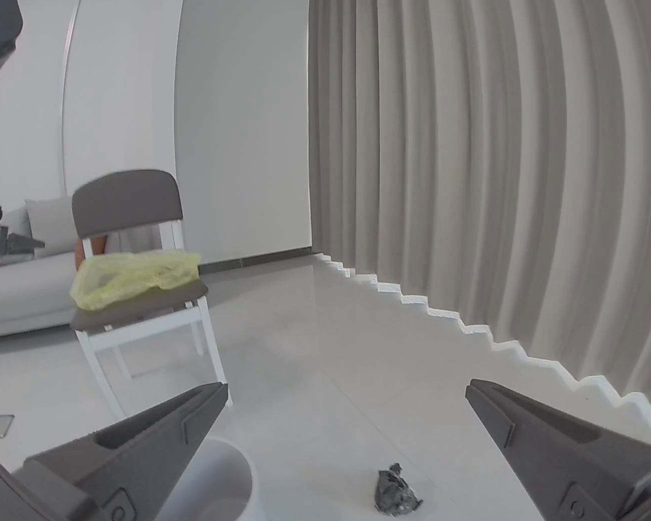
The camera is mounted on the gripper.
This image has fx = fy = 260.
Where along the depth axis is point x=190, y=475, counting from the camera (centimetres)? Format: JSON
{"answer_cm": 44.2}
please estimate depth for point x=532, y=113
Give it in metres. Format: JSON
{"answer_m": 0.703}
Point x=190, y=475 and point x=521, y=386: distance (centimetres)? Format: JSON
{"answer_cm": 107.0}
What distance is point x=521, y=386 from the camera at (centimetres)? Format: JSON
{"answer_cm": 75.3}
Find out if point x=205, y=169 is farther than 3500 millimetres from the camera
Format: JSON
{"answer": false}
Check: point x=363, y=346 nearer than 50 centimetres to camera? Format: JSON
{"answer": false}
